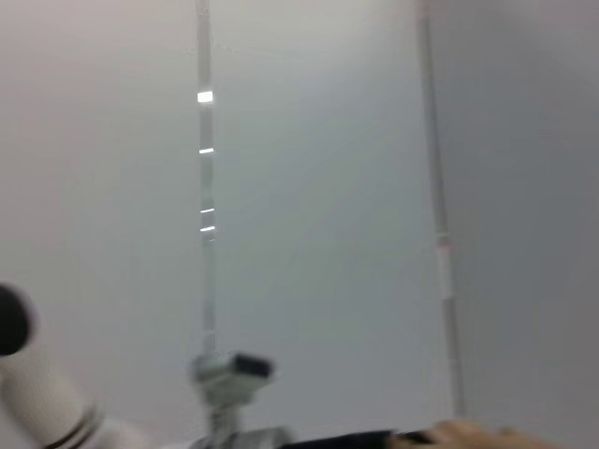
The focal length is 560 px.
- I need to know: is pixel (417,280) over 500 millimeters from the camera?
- Yep
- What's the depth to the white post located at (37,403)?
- About 498 millimeters from the camera.
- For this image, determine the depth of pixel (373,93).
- Pixel (373,93) sits about 998 millimeters away.
